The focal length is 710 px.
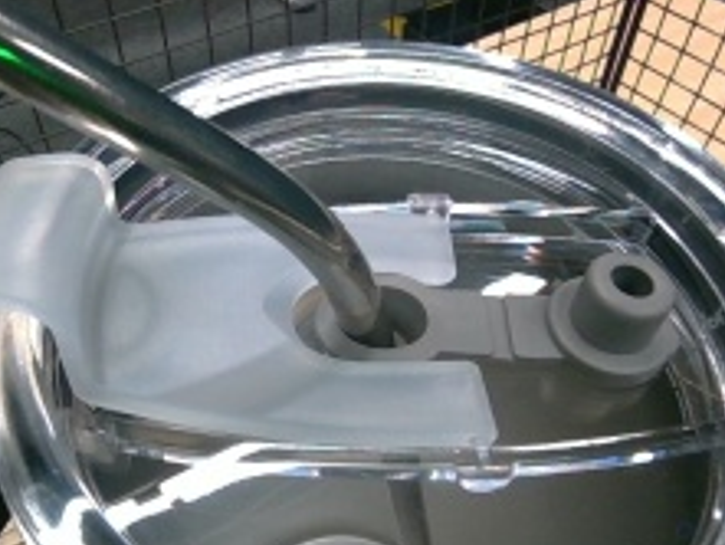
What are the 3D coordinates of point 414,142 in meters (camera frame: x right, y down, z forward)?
(0.010, -0.026, 0.145)

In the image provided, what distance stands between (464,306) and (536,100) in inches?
2.31

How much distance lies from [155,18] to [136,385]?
181.9 centimetres

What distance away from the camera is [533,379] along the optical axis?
9.1 cm

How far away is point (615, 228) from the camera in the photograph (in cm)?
12.5

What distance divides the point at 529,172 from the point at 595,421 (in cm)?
6.4

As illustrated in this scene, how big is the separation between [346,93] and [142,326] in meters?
0.07

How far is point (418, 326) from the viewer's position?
0.308 feet

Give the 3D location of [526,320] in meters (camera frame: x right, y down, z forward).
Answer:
(0.021, 0.006, 0.093)

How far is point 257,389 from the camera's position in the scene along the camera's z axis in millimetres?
85

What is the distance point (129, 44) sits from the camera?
1.64 meters

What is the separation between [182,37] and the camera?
1.67 metres

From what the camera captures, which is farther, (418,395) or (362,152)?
(362,152)

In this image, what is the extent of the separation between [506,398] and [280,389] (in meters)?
0.03

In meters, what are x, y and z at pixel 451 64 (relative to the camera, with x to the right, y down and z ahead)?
(0.017, -0.040, 0.137)

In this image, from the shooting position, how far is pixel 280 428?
0.08 m

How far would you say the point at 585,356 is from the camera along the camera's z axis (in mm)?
89

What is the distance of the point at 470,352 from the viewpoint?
0.298 feet

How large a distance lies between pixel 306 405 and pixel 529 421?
1.12 inches

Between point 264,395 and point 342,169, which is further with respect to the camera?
point 342,169

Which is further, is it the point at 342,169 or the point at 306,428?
the point at 342,169
